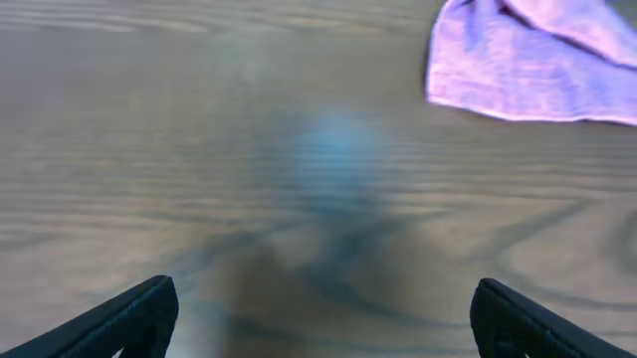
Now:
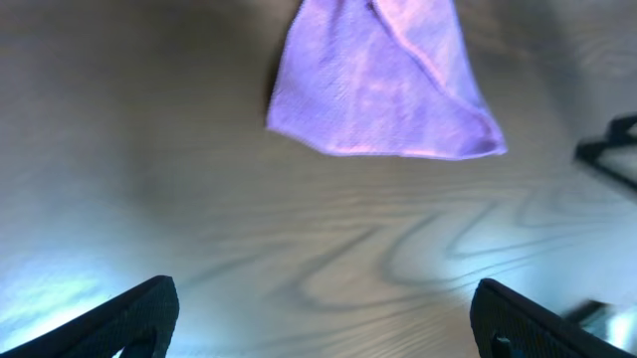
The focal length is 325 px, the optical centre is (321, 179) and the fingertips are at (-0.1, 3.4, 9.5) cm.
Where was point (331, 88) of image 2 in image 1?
[483, 69]
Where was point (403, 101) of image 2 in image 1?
[568, 75]
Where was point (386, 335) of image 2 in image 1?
out of view
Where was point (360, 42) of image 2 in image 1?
[502, 37]
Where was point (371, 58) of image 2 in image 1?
[518, 47]
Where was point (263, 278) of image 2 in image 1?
[451, 241]
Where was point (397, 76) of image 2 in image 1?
[552, 56]
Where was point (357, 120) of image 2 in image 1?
[519, 94]
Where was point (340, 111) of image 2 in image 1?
[498, 86]
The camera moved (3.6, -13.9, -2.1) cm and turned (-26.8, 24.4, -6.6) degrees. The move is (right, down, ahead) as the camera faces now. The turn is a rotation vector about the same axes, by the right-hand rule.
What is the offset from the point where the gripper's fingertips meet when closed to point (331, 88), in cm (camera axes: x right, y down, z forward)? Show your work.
Same point in image 1: (483, 69)
Lens distortion: small
Corrected for the turn = (483, 69) rotated by (26.8, -24.4, 6.6) degrees = (376, -100)
Parallax in y = -100 - 88 = -188 px
Pixels from centre = -100 - 179 = -279 px
Depth = (focal length * move down - pixels from centre * move ahead) / parallax = (325 * (-13.9) - (-279) * (-2.1)) / (-188) = (-4517.5 - 585.9) / (-188) = -5103.4 / (-188) = 27.1 cm
Right of the camera = (x - centre x) * depth / focal length = (331 - 321) * 27.1 / 325 = 0.8 cm
Down from the camera = (y - centre y) * depth / focal length = (88 - 179) * 27.1 / 325 = -7.6 cm
From the fingertips = (right, down, depth) - fingertips = (0.8, -7.6, 27.1) - (-0.1, 3.4, 9.5) = (0.9, -11.0, 17.6) cm
If I closed now, would that point be between the fingertips? no
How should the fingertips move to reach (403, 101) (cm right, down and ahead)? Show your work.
Same point in image 1: (568, 75)
Lens distortion: small
Corrected for the turn = (568, 75) rotated by (26.8, -24.4, 6.6) degrees = (446, -61)
Parallax in y = -61 - 101 = -162 px
Pixels from centre = -61 - 179 = -240 px
Depth = (focal length * move down - pixels from centre * move ahead) / parallax = (325 * (-13.9) - (-240) * (-2.1)) / (-162) = (-4517.5 - 504) / (-162) = -5021.5 / (-162) = 31.0 cm
Right of the camera = (x - centre x) * depth / focal length = (403 - 321) * 31.0 / 325 = 7.8 cm
Down from the camera = (y - centre y) * depth / focal length = (101 - 179) * 31.0 / 325 = -7.4 cm
From the fingertips = (right, down, depth) - fingertips = (7.8, -7.4, 31.0) - (-0.1, 3.4, 9.5) = (7.9, -10.8, 21.5) cm
If I closed now, would that point be between the fingertips? no
